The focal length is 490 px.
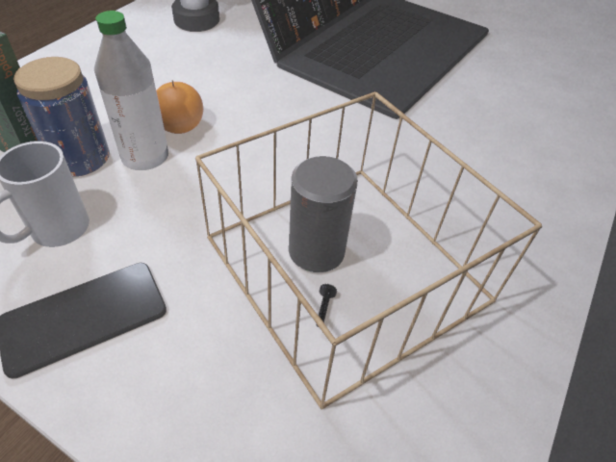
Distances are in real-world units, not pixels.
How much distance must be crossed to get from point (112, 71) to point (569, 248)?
1.882 ft

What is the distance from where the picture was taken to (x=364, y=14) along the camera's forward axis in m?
0.95

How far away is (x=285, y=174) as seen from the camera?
0.66 meters

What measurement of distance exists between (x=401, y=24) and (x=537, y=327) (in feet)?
2.10

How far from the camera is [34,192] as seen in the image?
49.6 centimetres

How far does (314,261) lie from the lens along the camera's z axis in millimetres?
538

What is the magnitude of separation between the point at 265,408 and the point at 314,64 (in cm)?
58.1

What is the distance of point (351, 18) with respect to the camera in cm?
94.1

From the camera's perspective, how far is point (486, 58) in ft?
2.92

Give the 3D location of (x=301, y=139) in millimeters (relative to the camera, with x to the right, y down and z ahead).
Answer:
(-10, -133, 715)

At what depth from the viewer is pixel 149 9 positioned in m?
0.95

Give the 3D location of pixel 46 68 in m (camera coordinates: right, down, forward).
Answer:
(-0.306, -0.190, 0.564)

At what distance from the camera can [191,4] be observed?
88.0cm

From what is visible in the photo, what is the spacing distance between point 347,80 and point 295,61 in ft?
0.33

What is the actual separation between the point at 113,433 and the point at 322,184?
11.67 inches

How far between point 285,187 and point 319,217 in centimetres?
17.4

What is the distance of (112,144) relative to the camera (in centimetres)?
68.4

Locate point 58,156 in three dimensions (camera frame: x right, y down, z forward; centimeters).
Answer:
(-27.6, -8.2, 53.3)
